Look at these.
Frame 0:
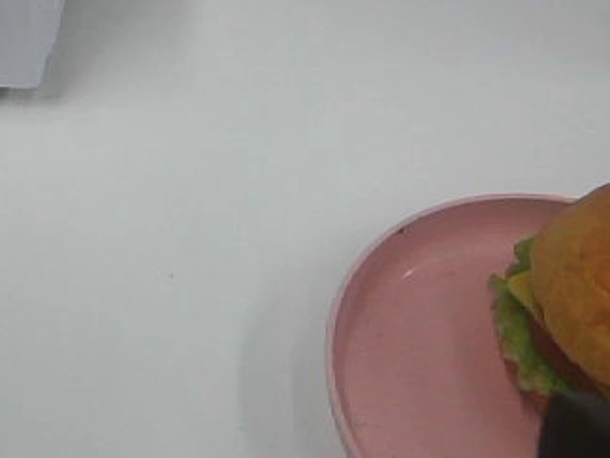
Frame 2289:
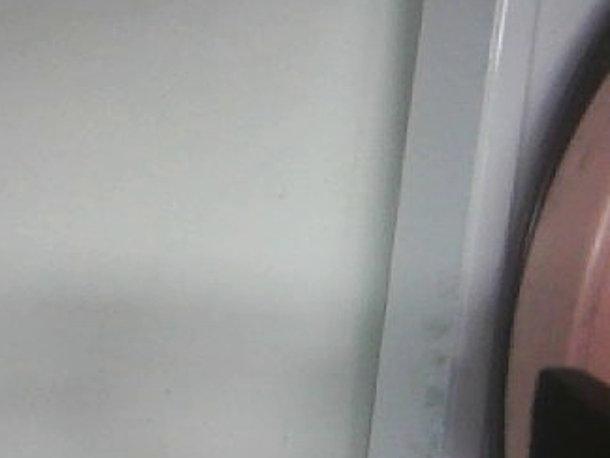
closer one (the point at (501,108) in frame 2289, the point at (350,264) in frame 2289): point at (501,108) in frame 2289
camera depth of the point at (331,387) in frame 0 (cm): 36.9
